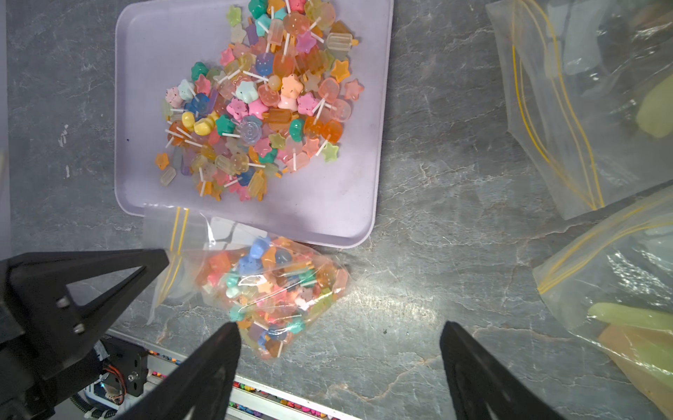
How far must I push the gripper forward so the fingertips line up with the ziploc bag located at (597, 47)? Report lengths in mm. 186 millimeters
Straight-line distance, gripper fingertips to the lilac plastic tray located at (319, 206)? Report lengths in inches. 7 inches
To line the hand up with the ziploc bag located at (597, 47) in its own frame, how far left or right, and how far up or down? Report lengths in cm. 23 centimeters right and 11 centimeters up
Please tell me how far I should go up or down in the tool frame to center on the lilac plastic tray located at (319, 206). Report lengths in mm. 36 millimeters down
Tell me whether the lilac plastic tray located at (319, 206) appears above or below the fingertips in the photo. above
